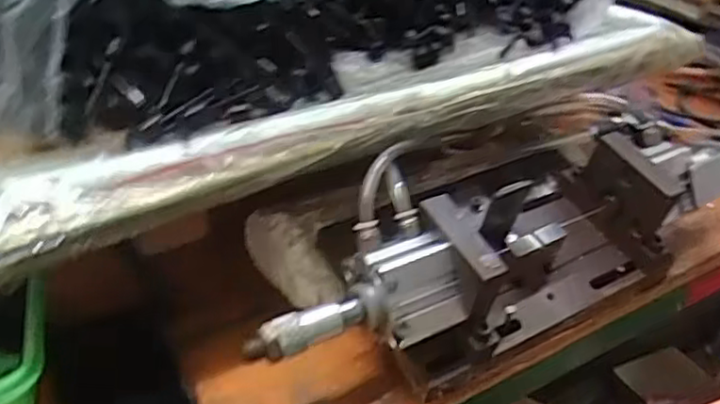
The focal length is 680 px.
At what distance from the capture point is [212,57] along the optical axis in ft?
1.618

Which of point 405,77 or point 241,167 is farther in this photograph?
point 405,77

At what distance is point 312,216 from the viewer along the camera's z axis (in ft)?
1.756

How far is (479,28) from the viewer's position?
25.94 inches

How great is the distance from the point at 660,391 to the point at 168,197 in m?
0.999

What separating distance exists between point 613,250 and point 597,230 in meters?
0.020

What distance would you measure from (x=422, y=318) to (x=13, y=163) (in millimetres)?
287

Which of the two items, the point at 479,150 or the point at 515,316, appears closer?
the point at 515,316

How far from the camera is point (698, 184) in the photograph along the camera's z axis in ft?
1.761

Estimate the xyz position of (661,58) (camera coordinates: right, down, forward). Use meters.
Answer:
(0.280, -0.133, 0.627)

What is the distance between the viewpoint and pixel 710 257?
583 mm

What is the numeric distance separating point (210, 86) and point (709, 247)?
0.439 metres

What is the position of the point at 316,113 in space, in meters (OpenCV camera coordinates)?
(-0.030, -0.061, 0.464)

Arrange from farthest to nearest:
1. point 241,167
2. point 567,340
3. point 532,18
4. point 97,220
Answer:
1. point 532,18
2. point 567,340
3. point 241,167
4. point 97,220

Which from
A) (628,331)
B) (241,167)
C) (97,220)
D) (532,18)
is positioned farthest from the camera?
(532,18)

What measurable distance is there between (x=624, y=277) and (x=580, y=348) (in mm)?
65

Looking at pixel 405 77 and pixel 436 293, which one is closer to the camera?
pixel 436 293

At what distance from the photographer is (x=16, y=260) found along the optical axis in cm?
36.8

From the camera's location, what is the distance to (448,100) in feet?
1.660

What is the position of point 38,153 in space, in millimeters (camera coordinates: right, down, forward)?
(-213, -32, 450)

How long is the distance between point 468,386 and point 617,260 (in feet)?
0.554

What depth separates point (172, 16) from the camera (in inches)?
19.42

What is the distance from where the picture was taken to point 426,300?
419 mm
